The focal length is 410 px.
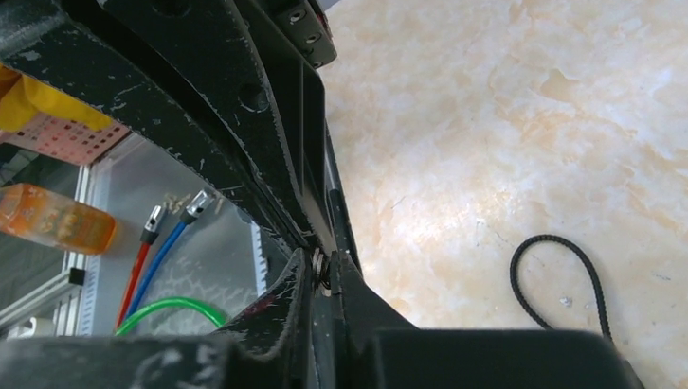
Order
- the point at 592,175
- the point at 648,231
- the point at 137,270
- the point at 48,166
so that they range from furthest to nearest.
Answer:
the point at 48,166, the point at 137,270, the point at 592,175, the point at 648,231

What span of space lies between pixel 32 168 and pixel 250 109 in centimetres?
375.9

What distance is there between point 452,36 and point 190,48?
0.447 m

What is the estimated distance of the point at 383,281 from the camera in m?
0.407

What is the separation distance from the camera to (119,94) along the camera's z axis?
0.100 metres

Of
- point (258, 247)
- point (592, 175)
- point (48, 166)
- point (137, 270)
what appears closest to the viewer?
point (592, 175)

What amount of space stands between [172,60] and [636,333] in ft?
1.111

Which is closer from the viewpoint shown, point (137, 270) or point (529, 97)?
point (529, 97)

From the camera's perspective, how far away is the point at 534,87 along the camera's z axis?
401 mm

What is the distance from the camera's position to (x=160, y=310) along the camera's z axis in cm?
55.6

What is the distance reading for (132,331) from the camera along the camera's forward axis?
57.0 centimetres

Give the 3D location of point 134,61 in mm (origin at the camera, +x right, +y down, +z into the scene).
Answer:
(-49, -31, 95)

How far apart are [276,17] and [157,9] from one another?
0.161 ft

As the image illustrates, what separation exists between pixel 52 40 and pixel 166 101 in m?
0.028

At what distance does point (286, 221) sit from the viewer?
140 millimetres

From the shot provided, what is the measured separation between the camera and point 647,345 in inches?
11.10

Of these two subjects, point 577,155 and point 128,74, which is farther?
point 577,155

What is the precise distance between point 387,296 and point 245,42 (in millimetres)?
338

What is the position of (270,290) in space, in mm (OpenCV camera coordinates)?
(-19, 24, 104)

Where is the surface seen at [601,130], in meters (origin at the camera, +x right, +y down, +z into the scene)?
(0.220, -0.055, 0.353)

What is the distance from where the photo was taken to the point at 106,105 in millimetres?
102

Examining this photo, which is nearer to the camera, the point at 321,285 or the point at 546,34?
the point at 321,285

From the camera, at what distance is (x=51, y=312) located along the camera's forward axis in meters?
0.711
